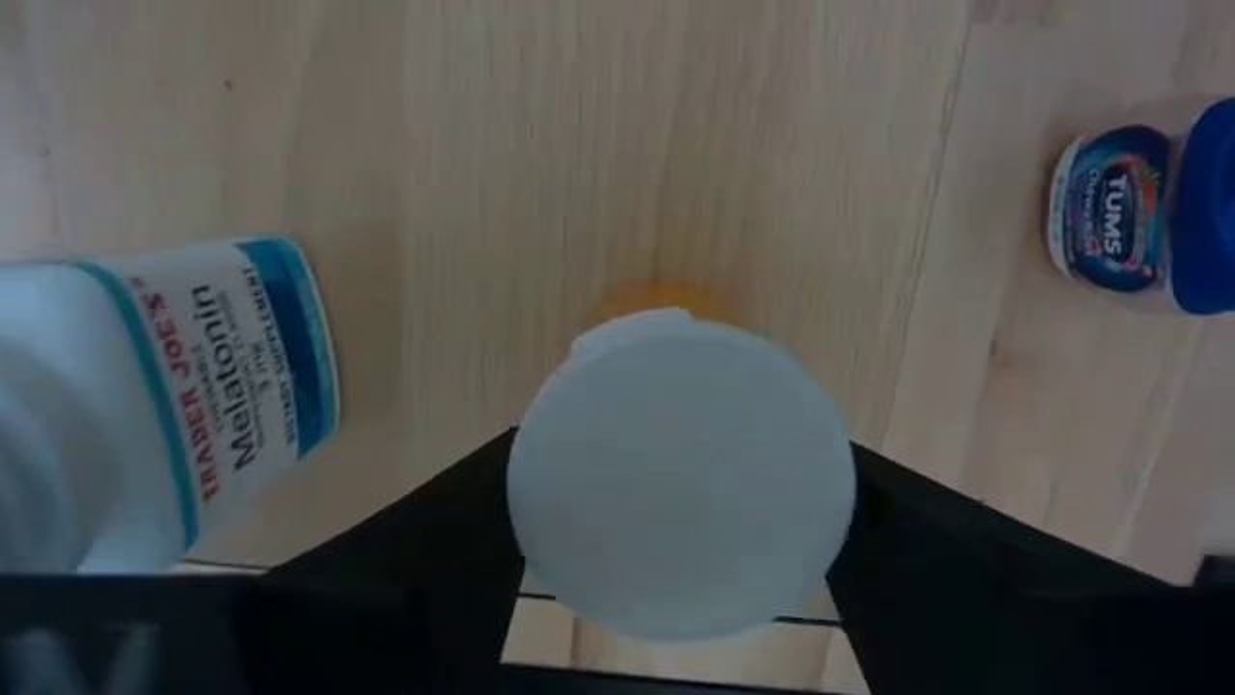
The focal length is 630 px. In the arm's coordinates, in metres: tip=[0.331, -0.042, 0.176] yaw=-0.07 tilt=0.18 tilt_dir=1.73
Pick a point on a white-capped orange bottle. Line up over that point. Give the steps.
White-capped orange bottle: at (678, 473)
Where the gripper would land: (679, 462)
Error right in the picture ≈ -0.002 m
Error up in the picture ≈ 0.009 m
Picture right, in the arm's axes = (cos(yaw), sin(yaw)) = (cos(-0.07), sin(-0.07)) = (0.998, -0.070)
Picture up, in the arm's axes = (-sin(yaw), cos(yaw)) = (0.070, 0.998)
Move = error right × picture right + error up × picture up = -0.002 × (0.998, -0.070) + 0.009 × (0.070, 0.998) = (-0.001, 0.009) m
Goal = tip + move = (0.331, -0.042) + (-0.001, 0.009) = (0.330, -0.033) m
Distance to move = √((-0.001)² + 0.009²) = 0.009 m
Lined up already (within 0.02 m)? 0.009 < 0.02, so yes
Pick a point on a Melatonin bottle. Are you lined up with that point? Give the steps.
Melatonin bottle: at (182, 394)
Where the gripper would land: (679, 462)
Error right in the picture ≈ -0.076 m
Error up in the picture ≈ 0.015 m
Picture right, in the arm's axes = (cos(yaw), sin(yaw)) = (cos(-0.07), sin(-0.07)) = (0.998, -0.070)
Picture up, in the arm's axes = (-sin(yaw), cos(yaw)) = (0.070, 0.998)
Move = error right × picture right + error up × picture up = -0.076 × (0.998, -0.070) + 0.015 × (0.070, 0.998) = (-0.075, 0.020) m
Goal = tip + move = (0.331, -0.042) + (-0.075, 0.020) = (0.256, -0.022) m
Distance to move = √((-0.075)² + 0.020²) = 0.078 m
Lined up (within 0.02 m)? 0.078 ≥ 0.02, so no
